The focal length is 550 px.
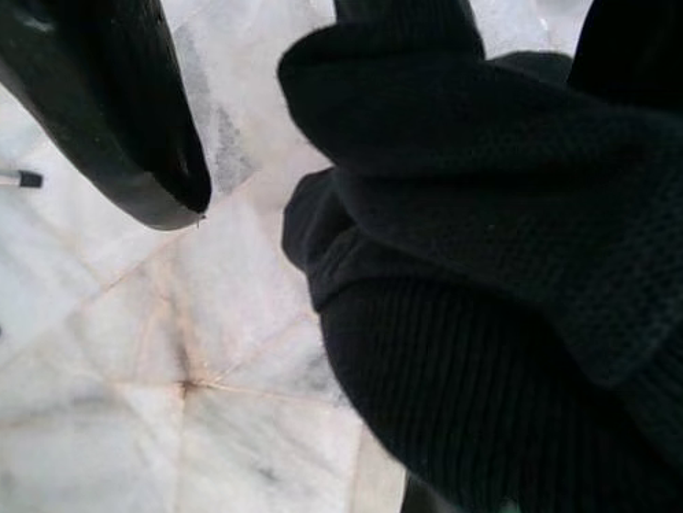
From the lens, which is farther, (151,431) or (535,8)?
(151,431)

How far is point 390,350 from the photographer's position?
62mm

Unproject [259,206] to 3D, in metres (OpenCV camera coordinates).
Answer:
(-0.126, -0.078, 0.851)

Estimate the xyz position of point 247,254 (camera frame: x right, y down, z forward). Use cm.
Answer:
(-14.8, -0.4, 86.9)

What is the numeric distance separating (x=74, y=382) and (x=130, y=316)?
16.5cm

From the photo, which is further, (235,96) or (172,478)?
(172,478)

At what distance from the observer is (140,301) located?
2.965 ft

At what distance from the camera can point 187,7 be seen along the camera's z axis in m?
0.80

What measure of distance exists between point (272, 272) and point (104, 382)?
0.36 metres

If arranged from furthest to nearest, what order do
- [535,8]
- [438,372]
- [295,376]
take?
1. [295,376]
2. [535,8]
3. [438,372]

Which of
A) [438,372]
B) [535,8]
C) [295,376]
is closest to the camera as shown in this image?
[438,372]

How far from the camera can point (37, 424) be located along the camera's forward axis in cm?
97.3

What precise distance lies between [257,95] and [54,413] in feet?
2.16

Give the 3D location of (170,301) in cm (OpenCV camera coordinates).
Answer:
(-27.9, 7.3, 89.9)

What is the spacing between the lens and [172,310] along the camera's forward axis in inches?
35.54

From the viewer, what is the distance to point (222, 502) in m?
0.98

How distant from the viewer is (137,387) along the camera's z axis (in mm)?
942

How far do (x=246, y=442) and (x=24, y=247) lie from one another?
492 millimetres

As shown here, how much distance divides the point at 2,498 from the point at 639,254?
4.108ft

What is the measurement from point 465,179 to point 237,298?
2.802ft

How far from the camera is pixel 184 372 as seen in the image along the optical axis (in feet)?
3.04

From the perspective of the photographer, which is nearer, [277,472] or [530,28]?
[530,28]

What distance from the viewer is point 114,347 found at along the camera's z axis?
3.042 feet
